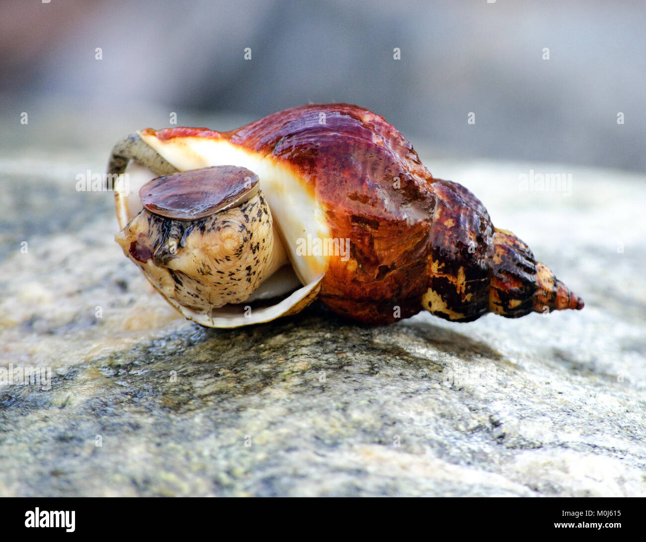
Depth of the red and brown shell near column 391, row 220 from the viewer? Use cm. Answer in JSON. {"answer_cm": 13.5}
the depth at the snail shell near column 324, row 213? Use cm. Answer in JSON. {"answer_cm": 13.4}
